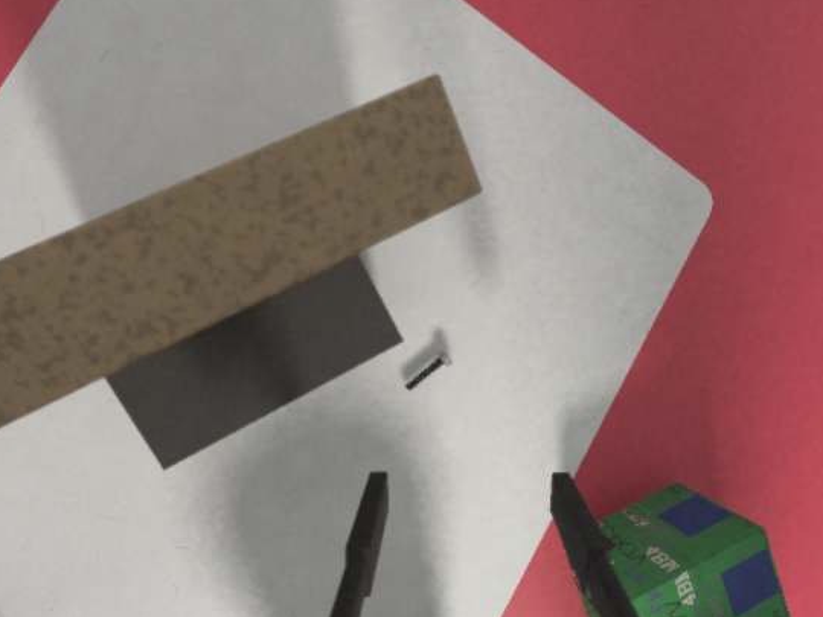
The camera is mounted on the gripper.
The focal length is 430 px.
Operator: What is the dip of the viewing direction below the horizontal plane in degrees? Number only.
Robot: 82
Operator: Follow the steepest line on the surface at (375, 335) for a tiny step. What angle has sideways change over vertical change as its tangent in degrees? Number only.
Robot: 90
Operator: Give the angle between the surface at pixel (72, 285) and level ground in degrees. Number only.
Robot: 13
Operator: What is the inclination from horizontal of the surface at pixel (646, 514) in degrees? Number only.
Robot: 90
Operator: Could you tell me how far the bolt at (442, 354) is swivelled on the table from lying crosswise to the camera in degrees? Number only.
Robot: 38
